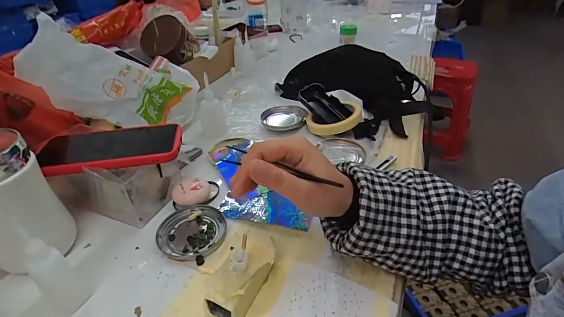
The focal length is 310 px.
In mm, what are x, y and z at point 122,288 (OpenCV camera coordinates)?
(-161, 131, 310)

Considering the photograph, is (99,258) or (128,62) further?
(128,62)

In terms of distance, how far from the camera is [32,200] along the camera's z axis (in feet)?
1.015

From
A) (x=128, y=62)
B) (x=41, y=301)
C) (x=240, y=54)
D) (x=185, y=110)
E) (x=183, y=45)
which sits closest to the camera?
(x=41, y=301)

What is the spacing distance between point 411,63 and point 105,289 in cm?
81.3

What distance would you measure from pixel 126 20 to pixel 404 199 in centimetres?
68.3

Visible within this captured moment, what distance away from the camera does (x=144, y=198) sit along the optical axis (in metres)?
0.383

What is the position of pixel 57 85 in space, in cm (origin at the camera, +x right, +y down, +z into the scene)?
(-31.4, -10.2, 42.8)

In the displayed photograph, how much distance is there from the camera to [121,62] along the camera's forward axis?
0.449m

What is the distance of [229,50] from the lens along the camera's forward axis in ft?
2.626

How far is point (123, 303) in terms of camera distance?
29.8 centimetres

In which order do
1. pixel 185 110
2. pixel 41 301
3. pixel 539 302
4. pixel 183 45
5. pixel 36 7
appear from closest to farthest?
pixel 539 302, pixel 41 301, pixel 185 110, pixel 183 45, pixel 36 7

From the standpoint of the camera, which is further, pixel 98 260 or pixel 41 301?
pixel 98 260

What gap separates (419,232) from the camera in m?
0.295

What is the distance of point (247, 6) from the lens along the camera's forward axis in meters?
1.361

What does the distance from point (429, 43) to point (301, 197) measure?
107.3cm

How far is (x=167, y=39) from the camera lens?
0.707 m

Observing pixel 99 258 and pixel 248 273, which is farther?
pixel 99 258

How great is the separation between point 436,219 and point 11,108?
0.498 metres

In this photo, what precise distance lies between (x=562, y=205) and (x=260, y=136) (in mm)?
408

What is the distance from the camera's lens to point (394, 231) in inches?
11.46

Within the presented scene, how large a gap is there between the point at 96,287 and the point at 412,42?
1.130 meters

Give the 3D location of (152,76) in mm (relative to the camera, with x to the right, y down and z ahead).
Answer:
(-198, -126, 469)
